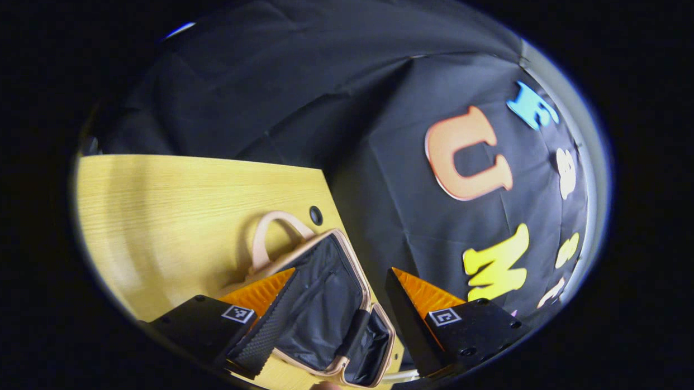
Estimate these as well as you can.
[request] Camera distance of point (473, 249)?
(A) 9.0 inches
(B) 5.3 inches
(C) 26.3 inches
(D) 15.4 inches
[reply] (D)
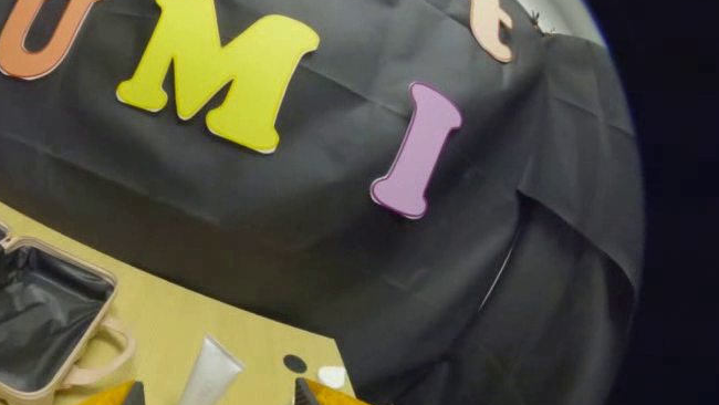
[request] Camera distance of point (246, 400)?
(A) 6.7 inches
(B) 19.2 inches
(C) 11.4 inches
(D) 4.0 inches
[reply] (B)
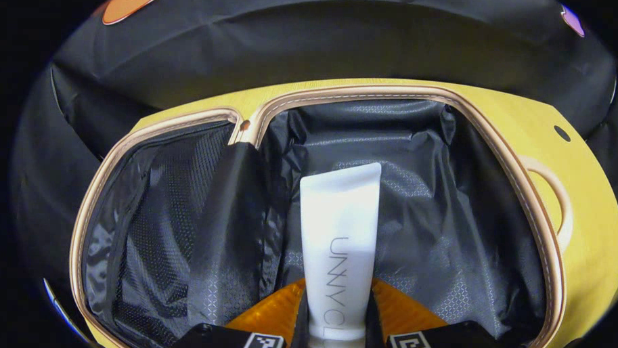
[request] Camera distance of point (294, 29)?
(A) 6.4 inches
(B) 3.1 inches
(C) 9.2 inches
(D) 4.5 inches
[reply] (C)
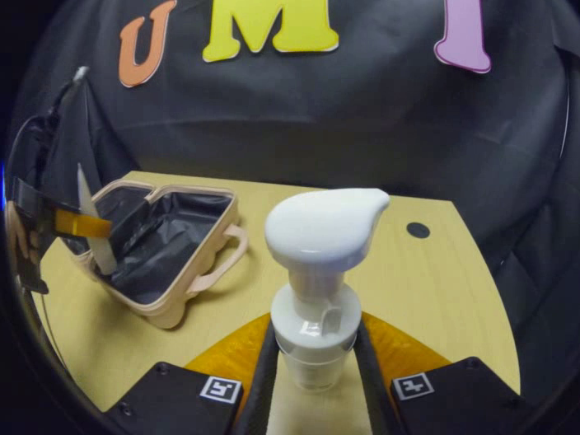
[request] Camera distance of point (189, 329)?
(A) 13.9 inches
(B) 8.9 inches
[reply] (A)
